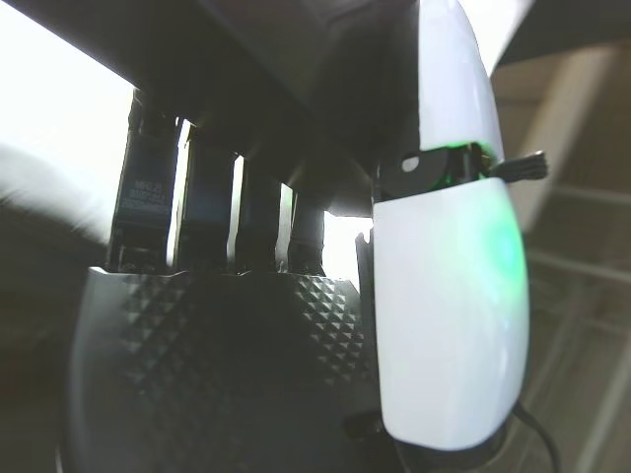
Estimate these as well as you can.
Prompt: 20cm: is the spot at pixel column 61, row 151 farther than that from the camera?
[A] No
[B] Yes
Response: B

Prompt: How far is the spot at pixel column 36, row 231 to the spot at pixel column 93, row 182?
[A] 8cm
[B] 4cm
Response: A

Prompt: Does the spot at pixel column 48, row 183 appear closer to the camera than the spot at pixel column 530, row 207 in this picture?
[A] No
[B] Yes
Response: B

